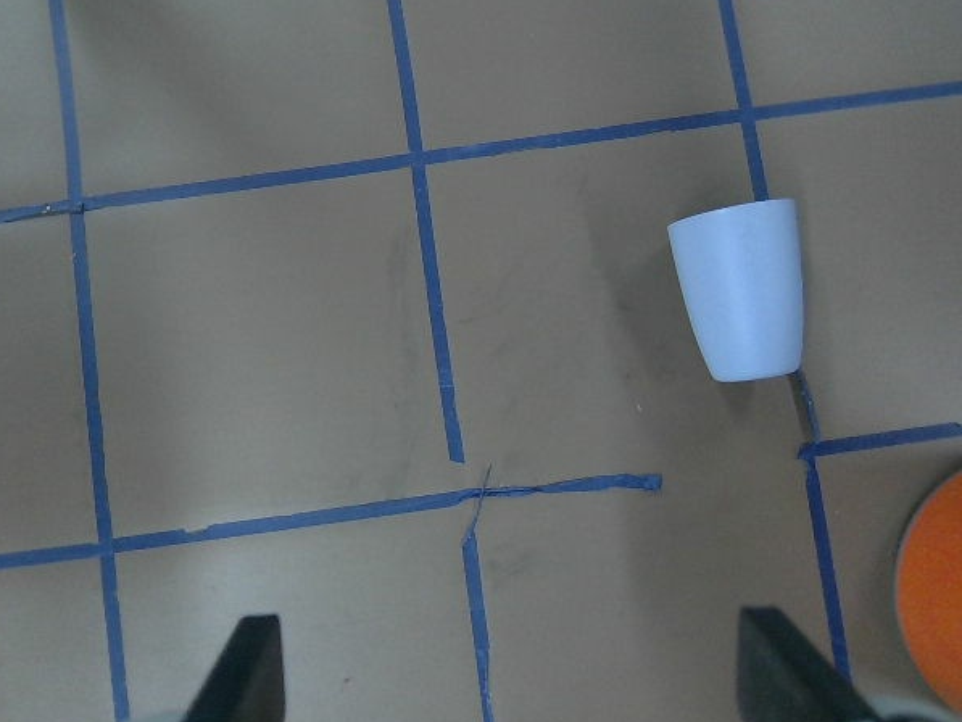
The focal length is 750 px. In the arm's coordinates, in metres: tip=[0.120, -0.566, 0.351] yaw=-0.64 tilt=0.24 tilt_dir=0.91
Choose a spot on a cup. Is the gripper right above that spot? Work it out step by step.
Cup: at (738, 252)
Going straight down, the gripper lands at: (472, 516)
Gap right in the image: about 0.163 m
Gap up in the image: about 0.159 m
Image right, in the arm's axes = (cos(yaw), sin(yaw)) = (cos(-0.64), sin(-0.64)) = (0.802, -0.597)
Image up, in the arm's axes = (-sin(yaw), cos(yaw)) = (0.597, 0.802)
Move = gap right * image right + gap up * image up = 0.163 * (0.802, -0.597) + 0.159 * (0.597, 0.802) = (0.226, 0.030) m
Target = tip + move = (0.120, -0.566) + (0.226, 0.030) = (0.346, -0.536) m
Length of the move = sqrt(0.226^2 + 0.030^2) = 0.228 m
Lined up (within 0.02 m)? 0.228 >= 0.02, so no
